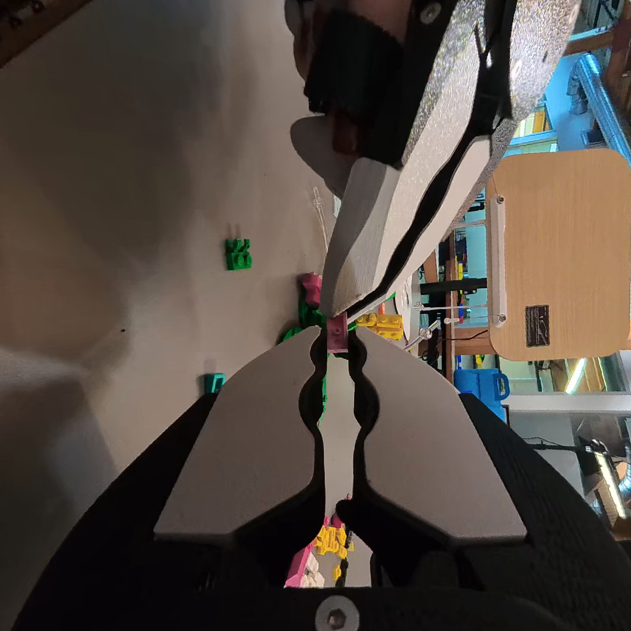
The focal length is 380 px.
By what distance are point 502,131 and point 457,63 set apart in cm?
6.0

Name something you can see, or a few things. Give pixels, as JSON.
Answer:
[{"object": "pink brick", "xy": [337, 336]}]

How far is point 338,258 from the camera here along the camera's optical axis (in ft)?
0.440

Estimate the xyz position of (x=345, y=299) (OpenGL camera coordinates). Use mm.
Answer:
(12, 5, -141)

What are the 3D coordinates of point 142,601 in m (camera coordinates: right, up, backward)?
(-0.025, -0.042, -0.053)

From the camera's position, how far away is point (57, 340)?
105 millimetres

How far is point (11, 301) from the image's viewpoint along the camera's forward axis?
0.096m

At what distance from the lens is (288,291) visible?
239 mm

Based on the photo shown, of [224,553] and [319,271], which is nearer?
[224,553]

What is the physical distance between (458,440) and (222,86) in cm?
18.6

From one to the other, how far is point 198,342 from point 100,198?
0.195 feet

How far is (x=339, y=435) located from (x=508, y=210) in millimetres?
516

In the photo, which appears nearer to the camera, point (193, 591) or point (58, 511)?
point (193, 591)

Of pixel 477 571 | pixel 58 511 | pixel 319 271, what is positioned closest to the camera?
pixel 477 571

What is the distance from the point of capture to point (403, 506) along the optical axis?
0.064 meters

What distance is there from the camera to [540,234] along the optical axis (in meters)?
0.628

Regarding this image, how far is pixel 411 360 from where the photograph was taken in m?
0.105

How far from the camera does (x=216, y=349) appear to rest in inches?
6.59
